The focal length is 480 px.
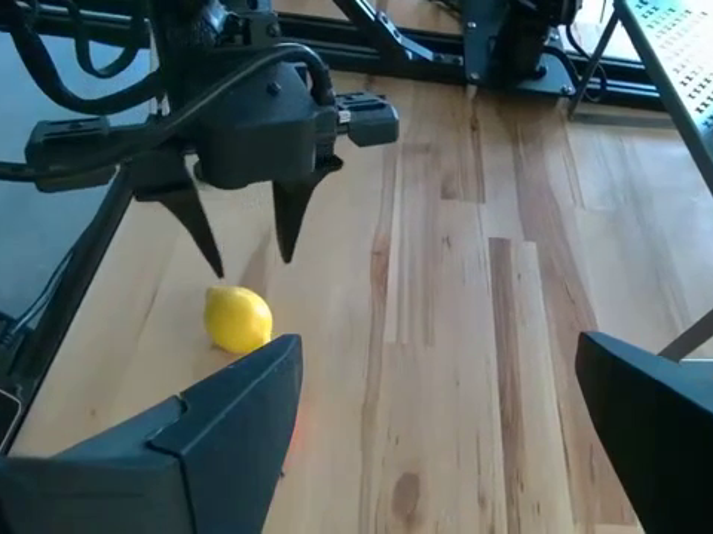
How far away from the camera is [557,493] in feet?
1.01

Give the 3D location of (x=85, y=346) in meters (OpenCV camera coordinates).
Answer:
(-0.191, 0.057, 0.360)

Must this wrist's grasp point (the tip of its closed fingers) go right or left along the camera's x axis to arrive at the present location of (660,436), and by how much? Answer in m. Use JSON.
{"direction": "right", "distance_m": 0.028}

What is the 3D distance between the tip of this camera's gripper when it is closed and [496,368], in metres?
0.27

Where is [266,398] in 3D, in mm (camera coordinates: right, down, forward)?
(-15, 23, 85)

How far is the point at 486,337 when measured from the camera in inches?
14.69

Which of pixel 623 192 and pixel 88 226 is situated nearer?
pixel 88 226

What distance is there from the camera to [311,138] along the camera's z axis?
0.705 feet

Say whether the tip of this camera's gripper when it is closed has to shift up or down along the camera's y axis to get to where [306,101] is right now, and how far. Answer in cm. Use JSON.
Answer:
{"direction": "up", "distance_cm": 9.1}

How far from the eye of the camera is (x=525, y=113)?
1.746 ft

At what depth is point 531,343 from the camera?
14.60 inches

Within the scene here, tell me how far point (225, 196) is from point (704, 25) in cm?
45.3

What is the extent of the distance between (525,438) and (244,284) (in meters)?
0.24

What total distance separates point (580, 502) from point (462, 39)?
1.679 feet

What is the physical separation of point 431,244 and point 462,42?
30.0cm

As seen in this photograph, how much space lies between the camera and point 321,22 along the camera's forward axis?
0.57m

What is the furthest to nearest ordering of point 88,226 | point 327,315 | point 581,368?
1. point 88,226
2. point 327,315
3. point 581,368

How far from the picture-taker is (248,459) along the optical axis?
0.08 m

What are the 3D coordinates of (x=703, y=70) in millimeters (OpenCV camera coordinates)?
(277, -158, 357)

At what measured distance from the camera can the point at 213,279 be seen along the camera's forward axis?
0.40 meters

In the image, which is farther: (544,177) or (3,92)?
(3,92)

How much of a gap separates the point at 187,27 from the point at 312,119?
0.234 feet

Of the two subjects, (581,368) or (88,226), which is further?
(88,226)

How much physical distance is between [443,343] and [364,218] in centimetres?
13.6

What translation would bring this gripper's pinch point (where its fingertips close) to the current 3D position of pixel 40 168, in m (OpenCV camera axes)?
(-0.156, -0.061, 0.112)

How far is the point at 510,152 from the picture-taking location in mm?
494

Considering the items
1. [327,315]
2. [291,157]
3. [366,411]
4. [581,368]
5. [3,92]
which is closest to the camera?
[581,368]
